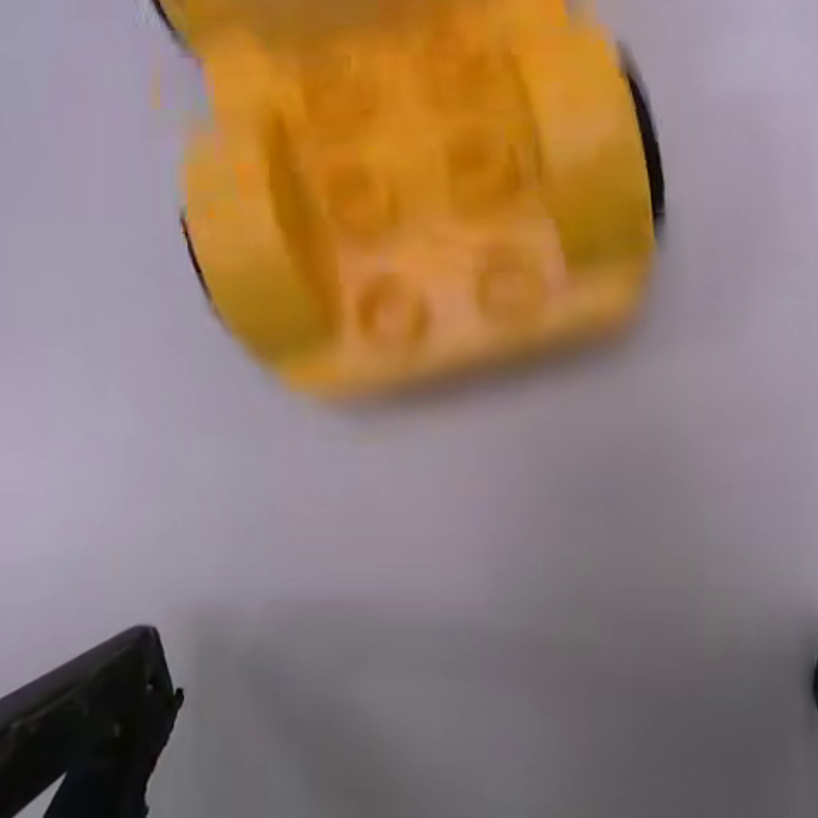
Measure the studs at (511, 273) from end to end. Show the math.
True span ≈ 1.0 cm
Endpoints: (511, 246), (511, 324)
Apparent span = 324 − 246 = 78 px
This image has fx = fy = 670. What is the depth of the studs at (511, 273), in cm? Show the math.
Distance from the camera = focal length × true span ÷ apparent span = 670 × 1.0 ÷ 78 = 8.6 cm
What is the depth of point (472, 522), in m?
0.106
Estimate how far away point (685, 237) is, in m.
0.106
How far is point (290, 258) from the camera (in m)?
0.081
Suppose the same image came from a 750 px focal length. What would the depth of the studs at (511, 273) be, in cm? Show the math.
Distance from the camera = focal length × true span ÷ apparent span = 750 × 1.0 ÷ 78 = 9.6 cm
